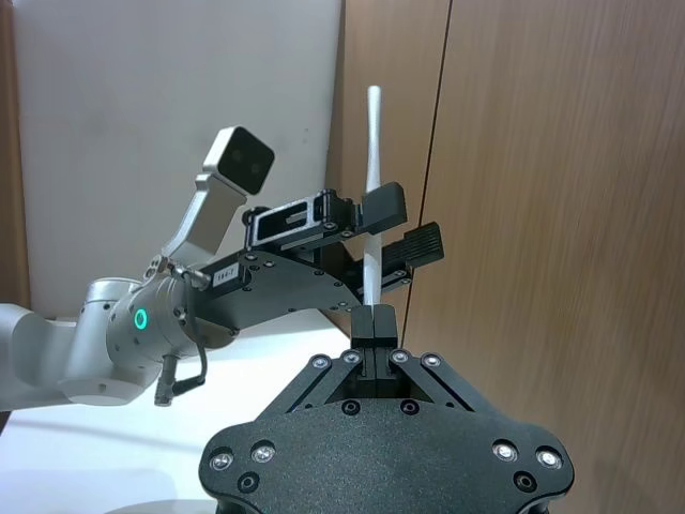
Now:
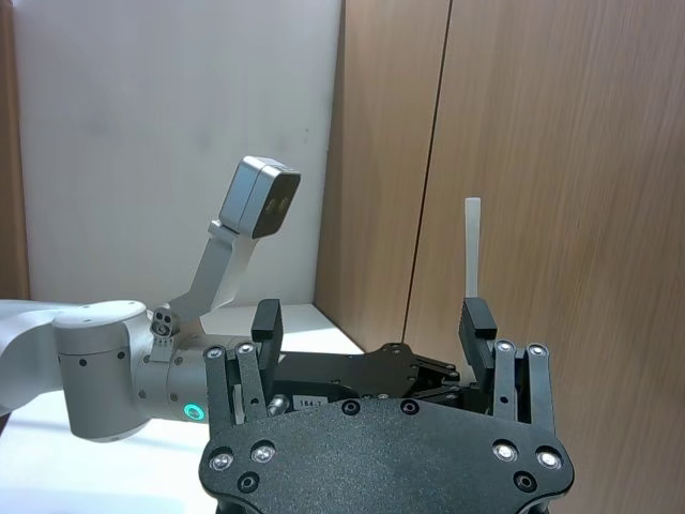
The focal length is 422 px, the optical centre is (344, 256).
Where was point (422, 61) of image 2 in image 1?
[422, 60]
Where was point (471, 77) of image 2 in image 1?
[471, 76]
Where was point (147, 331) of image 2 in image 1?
moved
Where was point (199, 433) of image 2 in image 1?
[199, 432]
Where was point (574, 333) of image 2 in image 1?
[574, 333]
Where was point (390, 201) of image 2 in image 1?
hidden
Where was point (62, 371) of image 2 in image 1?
moved
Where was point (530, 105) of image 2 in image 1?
[530, 104]
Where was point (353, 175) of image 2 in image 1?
[353, 174]
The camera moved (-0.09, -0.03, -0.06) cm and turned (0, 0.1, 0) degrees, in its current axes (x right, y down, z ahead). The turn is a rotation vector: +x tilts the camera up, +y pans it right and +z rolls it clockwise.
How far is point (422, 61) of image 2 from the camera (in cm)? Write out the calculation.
Match in image 1: (422, 60)
Lens distortion: small
Corrected for the turn = (422, 60) rotated by (0, -0.1, 0) degrees = (421, 60)
Disparity in x = 421 - 422 = -1 px, too small to triangulate
Estimated depth ≈ 58.2 cm
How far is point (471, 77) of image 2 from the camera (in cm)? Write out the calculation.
Match in image 1: (471, 76)
Lens distortion: small
Corrected for the turn = (471, 76) rotated by (0, -0.1, 0) degrees = (470, 76)
Disparity in x = 470 - 471 = -1 px, too small to triangulate
Estimated depth ≈ 51.1 cm
